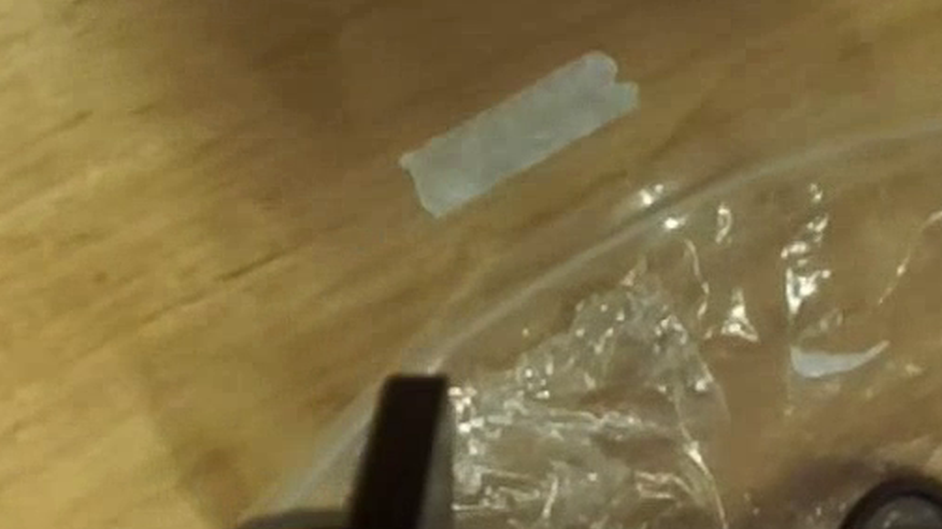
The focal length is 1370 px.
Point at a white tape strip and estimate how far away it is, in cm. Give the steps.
Pixel: (576, 100)
Edge pixels: (416, 190), (618, 77)
Size in pixels = √((618 − 416)² + (190 − 77)²) = 231 px
Real size ≈ 4.1 cm
Distance = focal length × real size / size in pixels = 1370 × 4.1 / 231 = 24.3 cm
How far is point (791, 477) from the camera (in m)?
0.28
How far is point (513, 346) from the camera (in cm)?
25.7
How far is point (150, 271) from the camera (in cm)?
23.9
